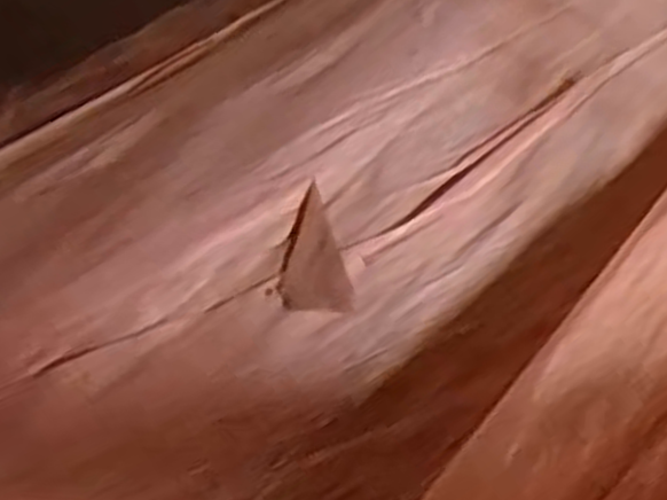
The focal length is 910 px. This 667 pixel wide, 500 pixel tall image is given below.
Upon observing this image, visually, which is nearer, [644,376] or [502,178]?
[644,376]

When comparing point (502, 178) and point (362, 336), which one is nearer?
point (362, 336)

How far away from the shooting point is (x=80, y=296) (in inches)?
32.81

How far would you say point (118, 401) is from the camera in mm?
777

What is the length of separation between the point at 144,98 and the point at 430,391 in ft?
1.982

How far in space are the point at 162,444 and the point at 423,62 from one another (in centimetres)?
54.5

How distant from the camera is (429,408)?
0.774 m

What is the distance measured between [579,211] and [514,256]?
0.086 metres

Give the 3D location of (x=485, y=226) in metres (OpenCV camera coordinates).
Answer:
(0.151, -0.023, 0.911)

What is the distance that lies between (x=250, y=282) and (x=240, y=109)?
0.915 feet

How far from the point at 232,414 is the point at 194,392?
1.56 inches

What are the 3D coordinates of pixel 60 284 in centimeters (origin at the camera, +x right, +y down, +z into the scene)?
(-25.8, 3.3, 85.6)

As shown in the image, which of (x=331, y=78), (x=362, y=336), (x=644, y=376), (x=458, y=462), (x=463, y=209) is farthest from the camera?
(x=331, y=78)

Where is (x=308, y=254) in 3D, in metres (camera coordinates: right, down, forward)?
(-0.024, 0.004, 0.888)

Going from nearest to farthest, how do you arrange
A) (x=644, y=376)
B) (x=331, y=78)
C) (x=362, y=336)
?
(x=644, y=376)
(x=362, y=336)
(x=331, y=78)

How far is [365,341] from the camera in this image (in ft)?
2.707

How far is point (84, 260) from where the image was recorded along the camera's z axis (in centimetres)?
88.5

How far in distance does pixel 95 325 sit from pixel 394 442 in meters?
0.285

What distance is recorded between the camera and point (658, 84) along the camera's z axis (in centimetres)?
102.4

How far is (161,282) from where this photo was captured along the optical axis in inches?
33.47

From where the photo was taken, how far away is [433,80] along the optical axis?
103.9 cm

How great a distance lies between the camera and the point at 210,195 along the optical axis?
93.3 centimetres
